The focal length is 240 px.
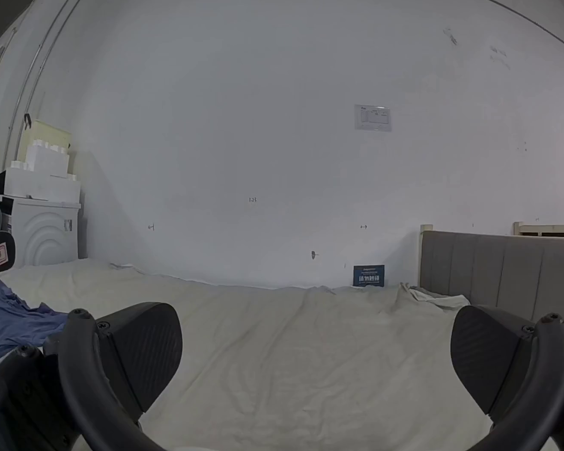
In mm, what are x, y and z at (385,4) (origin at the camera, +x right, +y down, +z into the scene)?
(741, -1684, 1200)

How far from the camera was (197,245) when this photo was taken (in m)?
1.36

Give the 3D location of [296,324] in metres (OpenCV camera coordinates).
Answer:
(0.039, 0.336, 0.786)

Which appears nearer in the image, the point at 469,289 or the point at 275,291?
the point at 469,289

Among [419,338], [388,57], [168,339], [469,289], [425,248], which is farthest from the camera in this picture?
[388,57]

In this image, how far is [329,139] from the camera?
1.28 metres

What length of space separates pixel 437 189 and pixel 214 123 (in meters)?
1.40

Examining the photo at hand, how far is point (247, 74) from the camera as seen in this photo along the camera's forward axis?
130.0 cm

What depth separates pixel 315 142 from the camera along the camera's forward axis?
1.29 meters

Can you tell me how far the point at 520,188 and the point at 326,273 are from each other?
156.2 centimetres

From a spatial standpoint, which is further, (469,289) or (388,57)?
(388,57)

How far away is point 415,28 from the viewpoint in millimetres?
1191

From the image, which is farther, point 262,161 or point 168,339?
point 262,161

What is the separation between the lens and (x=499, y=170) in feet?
3.87

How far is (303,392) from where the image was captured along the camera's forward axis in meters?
0.45

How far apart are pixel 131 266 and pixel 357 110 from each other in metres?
1.62

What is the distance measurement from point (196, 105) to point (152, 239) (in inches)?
33.93

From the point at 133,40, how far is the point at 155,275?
179.8cm

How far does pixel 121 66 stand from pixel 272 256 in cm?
182.4

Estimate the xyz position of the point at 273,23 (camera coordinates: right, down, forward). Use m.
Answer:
(-0.117, -1.358, 1.271)

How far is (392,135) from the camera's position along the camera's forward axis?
49.18 inches

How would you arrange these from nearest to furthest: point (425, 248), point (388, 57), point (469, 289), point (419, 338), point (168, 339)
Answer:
point (168, 339) → point (419, 338) → point (469, 289) → point (425, 248) → point (388, 57)

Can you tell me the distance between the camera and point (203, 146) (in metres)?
1.34
